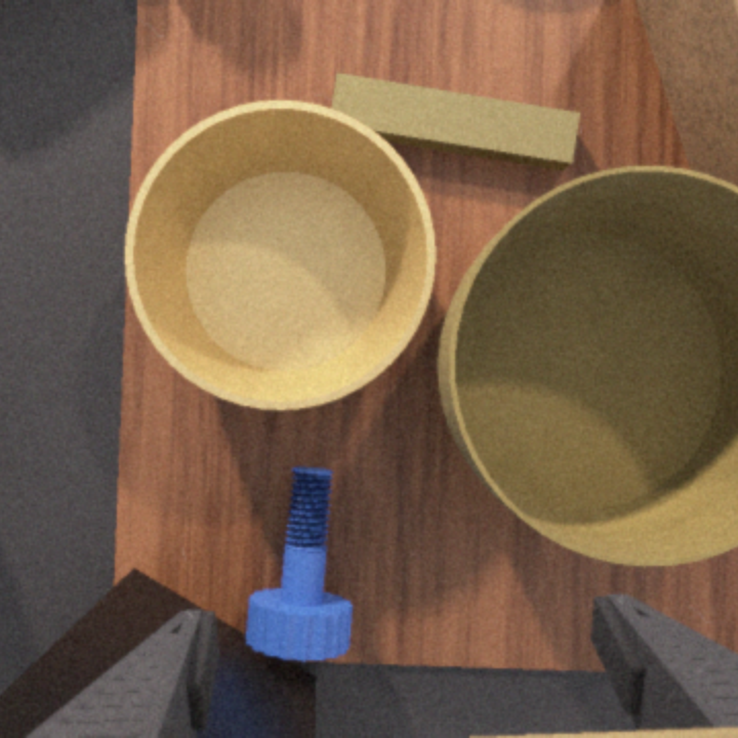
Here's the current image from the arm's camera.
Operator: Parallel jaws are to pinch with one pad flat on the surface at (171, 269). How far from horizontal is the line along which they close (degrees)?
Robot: 18°
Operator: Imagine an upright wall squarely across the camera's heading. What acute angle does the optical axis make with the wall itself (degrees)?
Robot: 3°
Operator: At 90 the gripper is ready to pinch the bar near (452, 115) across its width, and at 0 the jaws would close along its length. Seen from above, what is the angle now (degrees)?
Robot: 11°
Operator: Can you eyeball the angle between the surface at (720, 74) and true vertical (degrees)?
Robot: 0°
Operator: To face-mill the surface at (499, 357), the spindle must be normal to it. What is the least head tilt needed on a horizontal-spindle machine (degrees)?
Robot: 90°
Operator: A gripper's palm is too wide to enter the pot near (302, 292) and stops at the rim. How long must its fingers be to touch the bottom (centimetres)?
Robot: 4.1 centimeters
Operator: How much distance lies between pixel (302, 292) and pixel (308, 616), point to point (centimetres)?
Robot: 12.2 centimeters
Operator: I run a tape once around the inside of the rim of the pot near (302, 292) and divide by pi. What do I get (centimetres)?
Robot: 10.1 centimeters
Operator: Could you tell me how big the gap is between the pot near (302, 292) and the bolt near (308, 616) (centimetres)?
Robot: 2.6 centimeters
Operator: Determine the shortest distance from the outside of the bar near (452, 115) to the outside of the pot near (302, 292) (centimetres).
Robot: 1.3 centimeters
